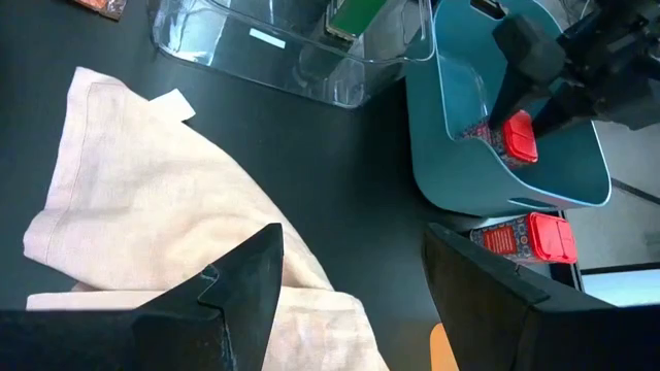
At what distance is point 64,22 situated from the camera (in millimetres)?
274

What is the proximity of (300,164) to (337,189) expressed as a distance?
4.5cm

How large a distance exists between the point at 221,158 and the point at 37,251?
0.443ft

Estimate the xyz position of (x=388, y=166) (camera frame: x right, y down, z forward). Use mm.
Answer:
(67, -18, 379)

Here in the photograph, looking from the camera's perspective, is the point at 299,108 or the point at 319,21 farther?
the point at 319,21

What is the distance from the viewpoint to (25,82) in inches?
9.73

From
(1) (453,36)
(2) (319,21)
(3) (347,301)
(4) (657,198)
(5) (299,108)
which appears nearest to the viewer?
(3) (347,301)

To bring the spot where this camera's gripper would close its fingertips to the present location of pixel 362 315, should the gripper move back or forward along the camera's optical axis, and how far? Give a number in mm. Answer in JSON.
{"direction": "forward", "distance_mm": 159}

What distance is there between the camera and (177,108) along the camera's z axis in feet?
0.927

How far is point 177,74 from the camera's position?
0.993ft

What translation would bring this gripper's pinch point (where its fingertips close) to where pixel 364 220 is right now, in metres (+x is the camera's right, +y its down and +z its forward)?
(0.026, 0.020, 0.232)

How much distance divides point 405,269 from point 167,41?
31.9 centimetres

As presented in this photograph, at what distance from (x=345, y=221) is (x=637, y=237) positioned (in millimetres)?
2849

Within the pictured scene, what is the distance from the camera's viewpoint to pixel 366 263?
325 mm

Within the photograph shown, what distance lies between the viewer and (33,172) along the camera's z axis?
0.231 meters

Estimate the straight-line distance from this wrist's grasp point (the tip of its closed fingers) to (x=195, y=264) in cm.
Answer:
17.6

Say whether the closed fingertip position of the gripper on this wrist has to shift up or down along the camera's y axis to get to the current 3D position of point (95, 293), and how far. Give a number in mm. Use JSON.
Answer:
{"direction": "down", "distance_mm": 54}

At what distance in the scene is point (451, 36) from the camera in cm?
46.0

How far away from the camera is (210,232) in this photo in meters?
0.247

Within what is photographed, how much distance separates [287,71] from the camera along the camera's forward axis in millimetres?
359

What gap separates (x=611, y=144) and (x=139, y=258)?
3.300 meters

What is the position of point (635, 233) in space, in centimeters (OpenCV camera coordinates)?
(209.9, 35.2, 226.0)

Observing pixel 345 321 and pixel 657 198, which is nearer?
pixel 345 321

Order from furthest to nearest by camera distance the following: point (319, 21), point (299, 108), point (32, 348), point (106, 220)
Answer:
point (319, 21), point (299, 108), point (106, 220), point (32, 348)

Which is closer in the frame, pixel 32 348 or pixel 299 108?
pixel 32 348

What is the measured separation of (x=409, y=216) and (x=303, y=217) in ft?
0.416

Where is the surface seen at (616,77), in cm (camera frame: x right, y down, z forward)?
(25.2, -9.1, 29.0)
